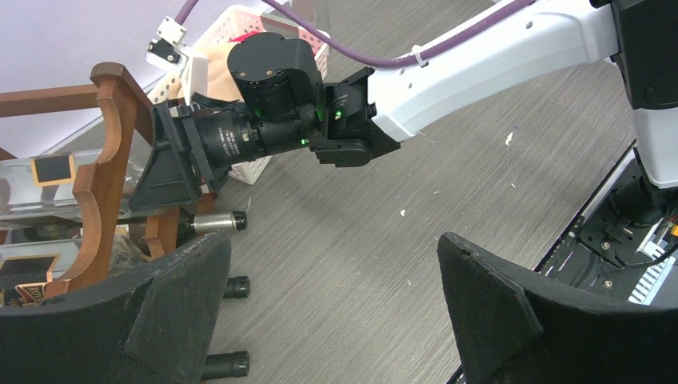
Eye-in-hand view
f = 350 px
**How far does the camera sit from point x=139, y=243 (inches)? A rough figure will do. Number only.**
15

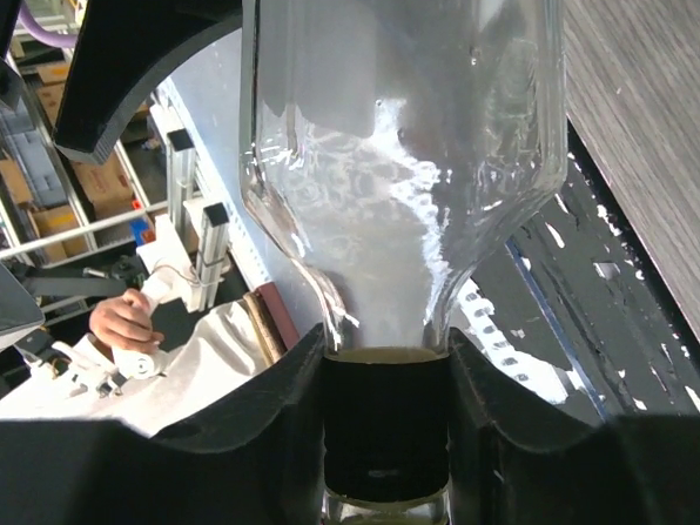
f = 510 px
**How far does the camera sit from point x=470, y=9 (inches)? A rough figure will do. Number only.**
4

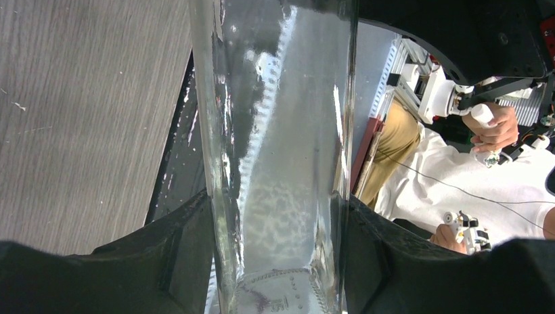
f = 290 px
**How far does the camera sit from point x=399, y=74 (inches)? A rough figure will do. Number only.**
27

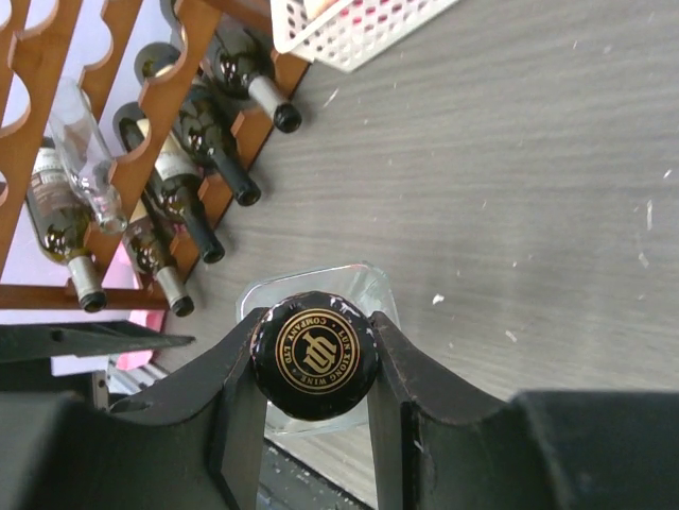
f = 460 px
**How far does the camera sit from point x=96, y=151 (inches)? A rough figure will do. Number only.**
21

